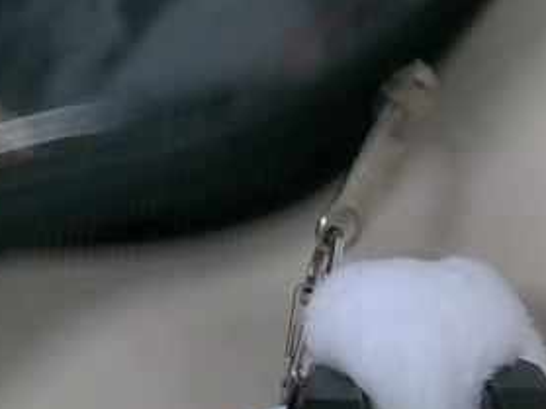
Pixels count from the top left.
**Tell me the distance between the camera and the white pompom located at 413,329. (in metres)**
0.077 m

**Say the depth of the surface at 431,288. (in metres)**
0.083 m

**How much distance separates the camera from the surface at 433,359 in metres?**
0.076 m

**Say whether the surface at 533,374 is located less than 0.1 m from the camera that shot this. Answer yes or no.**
yes

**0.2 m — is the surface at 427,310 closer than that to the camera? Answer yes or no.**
yes

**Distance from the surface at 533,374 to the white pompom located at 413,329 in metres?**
0.013 m

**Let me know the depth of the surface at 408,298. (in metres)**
0.081 m

